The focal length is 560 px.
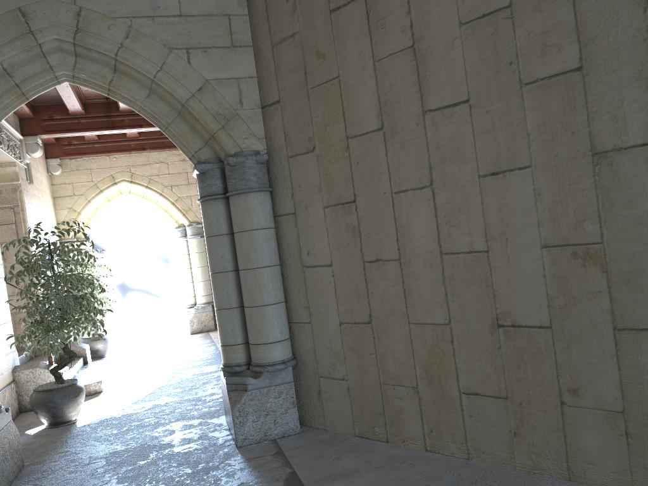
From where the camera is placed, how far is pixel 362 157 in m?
2.99

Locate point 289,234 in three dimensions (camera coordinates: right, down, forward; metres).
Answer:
(-0.21, -0.22, 3.49)

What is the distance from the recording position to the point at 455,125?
258 centimetres

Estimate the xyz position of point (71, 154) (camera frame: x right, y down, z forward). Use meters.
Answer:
(-3.76, -1.70, 8.35)

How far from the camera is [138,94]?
3.38 meters

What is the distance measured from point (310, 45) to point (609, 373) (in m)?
2.27

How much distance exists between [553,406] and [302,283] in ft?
5.30

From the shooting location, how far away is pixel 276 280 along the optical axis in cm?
345

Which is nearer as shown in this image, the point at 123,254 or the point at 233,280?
the point at 233,280

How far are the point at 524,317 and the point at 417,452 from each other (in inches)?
38.2

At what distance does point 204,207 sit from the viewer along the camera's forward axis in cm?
352

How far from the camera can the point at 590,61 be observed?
2.14 m

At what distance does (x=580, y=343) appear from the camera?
230cm

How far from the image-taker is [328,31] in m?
3.05

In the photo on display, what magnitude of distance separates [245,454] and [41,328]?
2357 millimetres

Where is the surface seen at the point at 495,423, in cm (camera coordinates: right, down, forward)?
(80, 72, 262)

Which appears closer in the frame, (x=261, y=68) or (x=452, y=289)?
(x=452, y=289)

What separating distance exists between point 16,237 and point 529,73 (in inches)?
238

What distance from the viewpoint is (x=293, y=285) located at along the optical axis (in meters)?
3.51

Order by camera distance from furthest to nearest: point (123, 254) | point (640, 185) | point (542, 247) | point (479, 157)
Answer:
point (123, 254)
point (479, 157)
point (542, 247)
point (640, 185)

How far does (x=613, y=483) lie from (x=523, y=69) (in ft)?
5.70

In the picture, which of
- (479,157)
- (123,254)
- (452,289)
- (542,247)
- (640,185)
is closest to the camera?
(640,185)

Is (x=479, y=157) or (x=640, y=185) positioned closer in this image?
(x=640, y=185)
